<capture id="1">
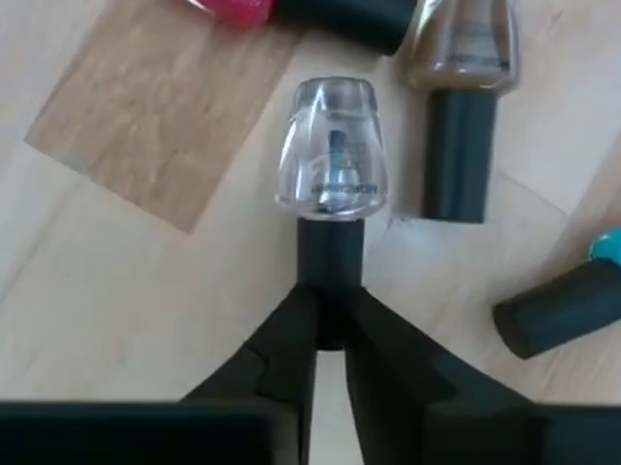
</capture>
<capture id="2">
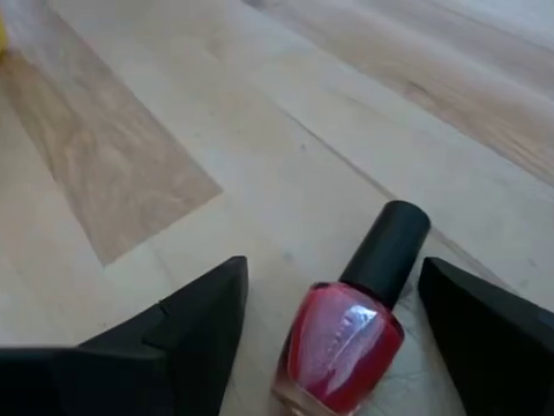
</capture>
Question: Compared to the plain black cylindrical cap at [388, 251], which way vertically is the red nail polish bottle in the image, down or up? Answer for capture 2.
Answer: down

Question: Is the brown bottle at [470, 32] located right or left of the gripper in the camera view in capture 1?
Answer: right

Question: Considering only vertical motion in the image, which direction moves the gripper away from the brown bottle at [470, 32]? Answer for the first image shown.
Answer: down

